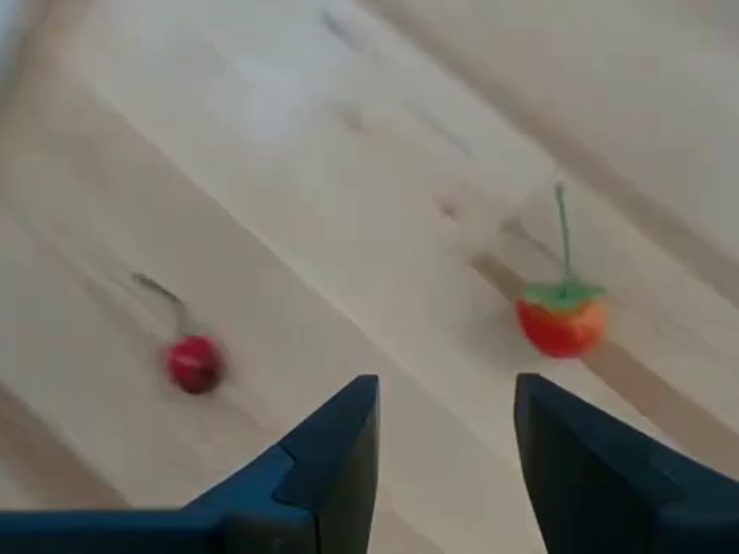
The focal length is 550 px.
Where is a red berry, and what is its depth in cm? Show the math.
Position in the image: (195, 366)
Edge pixels: (193, 336), (193, 393)
Size in the image = 393 − 336 = 57 px
Real size ≈ 2.1 cm
Depth = focal length × real size / size in the image = 550 × 2.1 / 57 = 20.3 cm
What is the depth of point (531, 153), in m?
0.16
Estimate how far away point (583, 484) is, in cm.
7.3
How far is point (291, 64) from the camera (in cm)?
17.3
